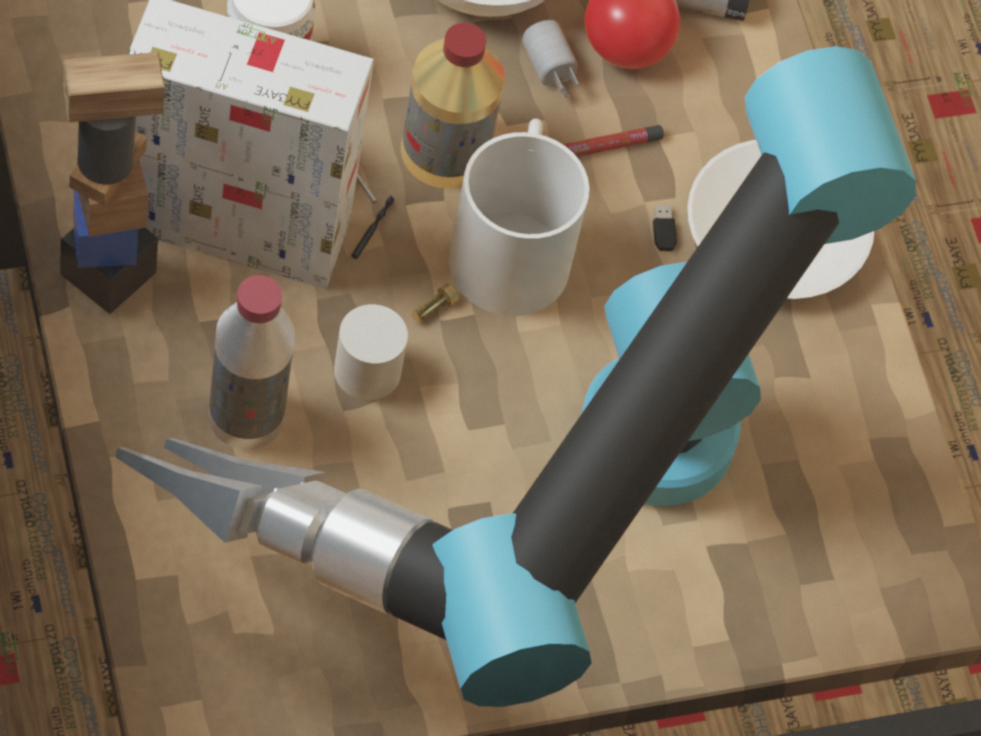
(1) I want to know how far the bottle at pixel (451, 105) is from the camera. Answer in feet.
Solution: Roughly 9 ft.
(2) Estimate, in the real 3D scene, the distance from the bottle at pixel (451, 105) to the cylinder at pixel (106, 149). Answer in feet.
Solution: Roughly 1 ft.
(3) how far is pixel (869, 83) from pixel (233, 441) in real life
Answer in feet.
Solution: Roughly 2 ft.
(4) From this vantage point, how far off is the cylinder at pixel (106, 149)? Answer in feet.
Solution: Roughly 8 ft.
